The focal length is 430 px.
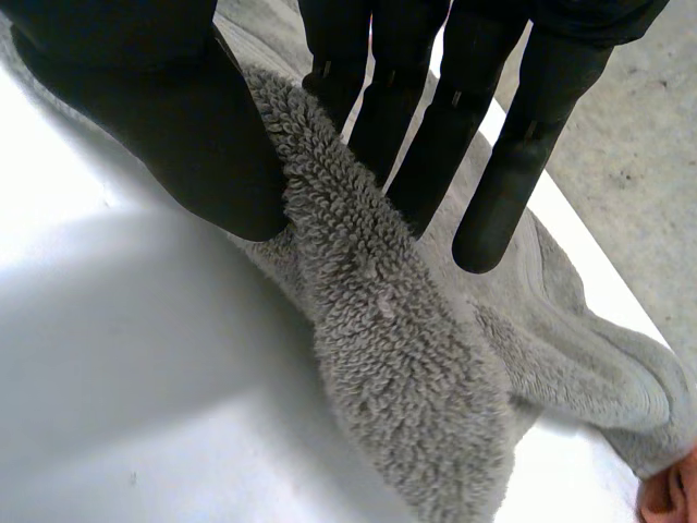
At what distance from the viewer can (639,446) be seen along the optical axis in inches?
11.41

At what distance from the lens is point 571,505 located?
234 mm

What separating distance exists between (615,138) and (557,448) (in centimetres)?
48.1

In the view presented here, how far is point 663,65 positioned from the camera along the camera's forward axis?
527mm

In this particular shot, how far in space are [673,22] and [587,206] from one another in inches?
9.28

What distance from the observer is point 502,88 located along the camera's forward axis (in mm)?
648

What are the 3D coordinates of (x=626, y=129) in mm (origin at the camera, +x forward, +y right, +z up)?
(560, 372, 170)

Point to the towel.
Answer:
(359, 305)

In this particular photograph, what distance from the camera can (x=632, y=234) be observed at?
575mm

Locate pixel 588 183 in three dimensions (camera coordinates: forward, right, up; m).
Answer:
(0.598, 0.342, 0.104)

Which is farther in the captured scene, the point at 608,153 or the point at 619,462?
the point at 608,153

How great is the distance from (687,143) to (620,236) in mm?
136

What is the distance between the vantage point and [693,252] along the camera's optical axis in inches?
21.18

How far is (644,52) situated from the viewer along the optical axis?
536 millimetres

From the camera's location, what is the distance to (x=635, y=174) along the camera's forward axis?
56.2 centimetres

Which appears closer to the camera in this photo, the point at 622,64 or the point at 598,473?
the point at 598,473

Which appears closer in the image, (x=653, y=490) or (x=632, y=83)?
(x=653, y=490)

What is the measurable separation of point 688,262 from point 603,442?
38.3 centimetres
